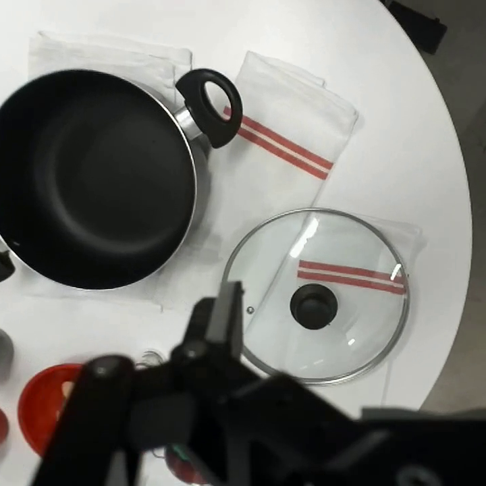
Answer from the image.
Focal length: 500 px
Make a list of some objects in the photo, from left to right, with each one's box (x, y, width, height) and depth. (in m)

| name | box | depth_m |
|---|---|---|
| red bowl | [18, 364, 64, 92] | 0.707 |
| white red-striped towel | [156, 52, 202, 258] | 0.612 |
| glass pot lid | [223, 208, 186, 176] | 0.611 |

